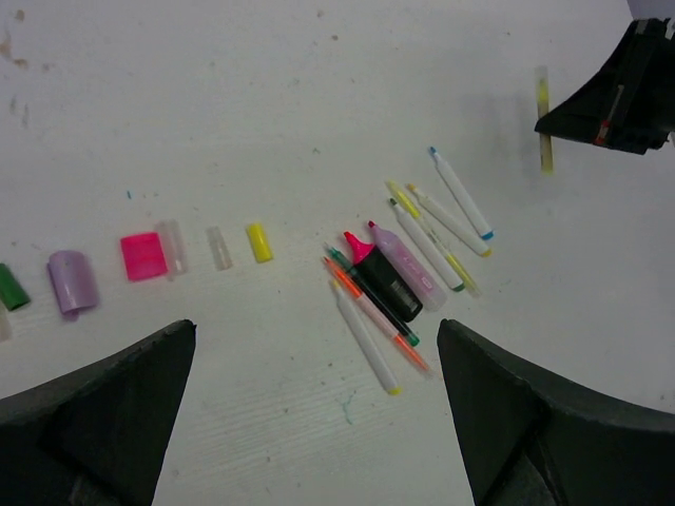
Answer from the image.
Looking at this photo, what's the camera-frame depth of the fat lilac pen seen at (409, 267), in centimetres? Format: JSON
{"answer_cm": 37.2}

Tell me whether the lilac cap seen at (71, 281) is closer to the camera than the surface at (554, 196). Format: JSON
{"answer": true}

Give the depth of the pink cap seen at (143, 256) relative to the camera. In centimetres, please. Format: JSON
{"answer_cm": 29.0}

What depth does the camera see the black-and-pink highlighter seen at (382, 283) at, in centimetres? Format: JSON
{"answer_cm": 35.8}

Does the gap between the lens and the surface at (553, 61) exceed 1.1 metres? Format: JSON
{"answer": false}

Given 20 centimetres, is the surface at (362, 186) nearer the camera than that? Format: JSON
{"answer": false}

